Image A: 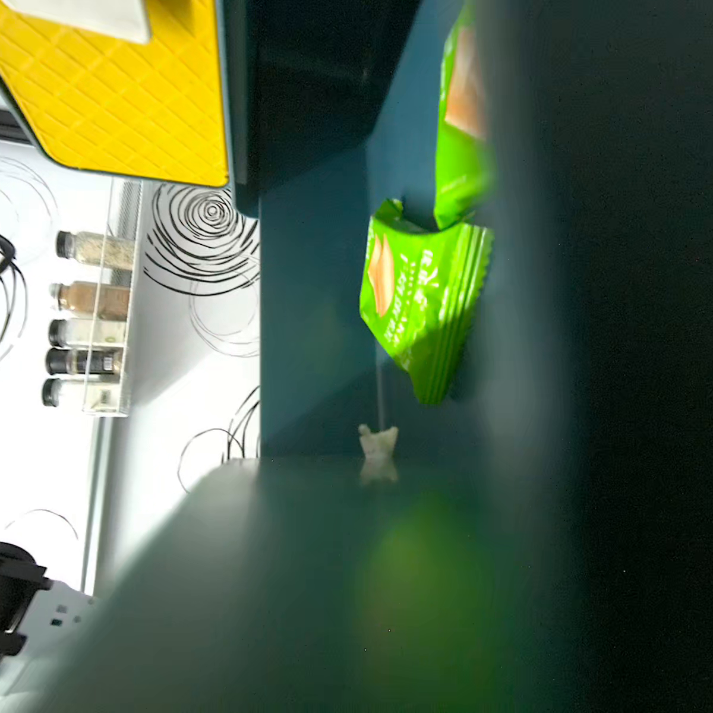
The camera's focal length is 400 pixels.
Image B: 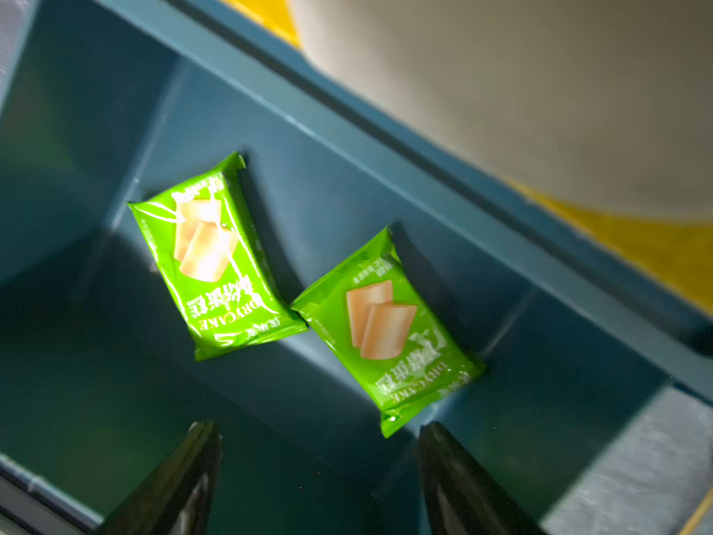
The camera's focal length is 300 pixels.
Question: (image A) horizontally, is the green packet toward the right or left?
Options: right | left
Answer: right

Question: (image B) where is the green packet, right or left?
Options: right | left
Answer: left

